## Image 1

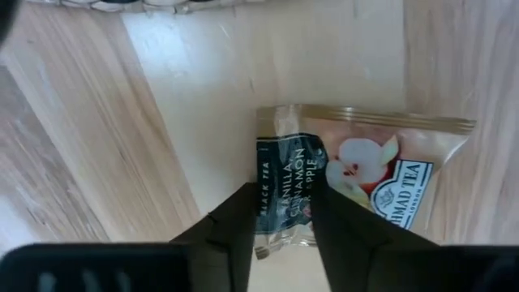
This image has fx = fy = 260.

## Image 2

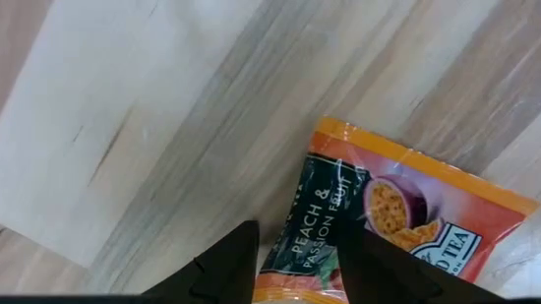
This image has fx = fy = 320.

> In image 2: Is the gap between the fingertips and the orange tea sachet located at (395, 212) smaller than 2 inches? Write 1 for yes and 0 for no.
1
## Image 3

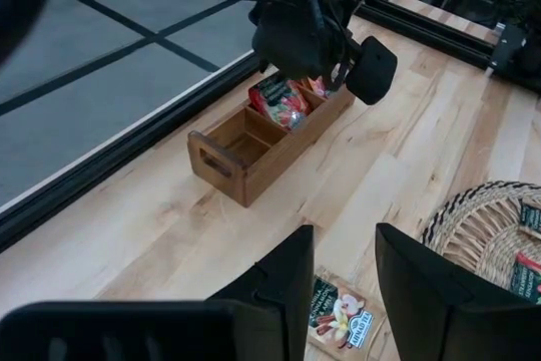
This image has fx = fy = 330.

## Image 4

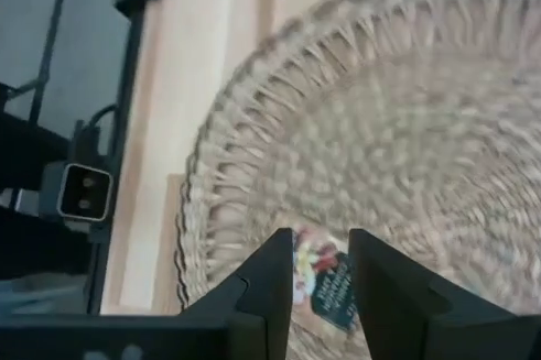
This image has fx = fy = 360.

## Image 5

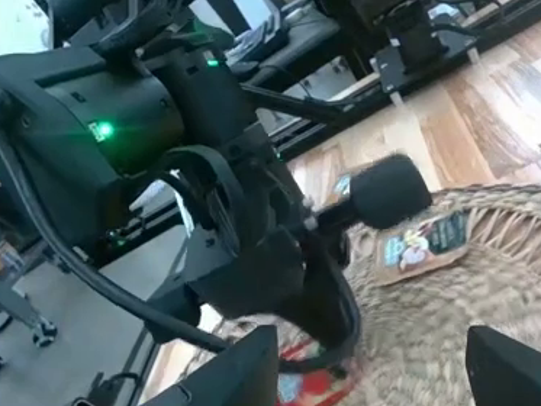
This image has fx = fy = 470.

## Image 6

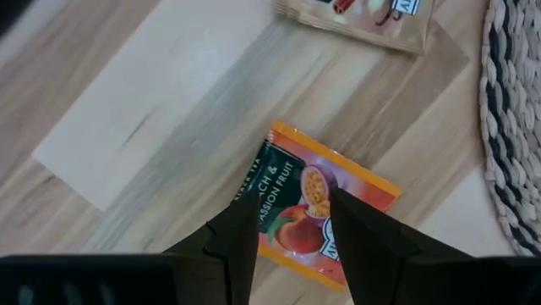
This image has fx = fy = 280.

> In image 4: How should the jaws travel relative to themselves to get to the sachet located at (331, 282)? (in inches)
right: 1 inch / down: 3 inches / forward: 4 inches
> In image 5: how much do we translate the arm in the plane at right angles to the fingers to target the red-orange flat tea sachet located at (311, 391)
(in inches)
left: 1 inch / down: 5 inches
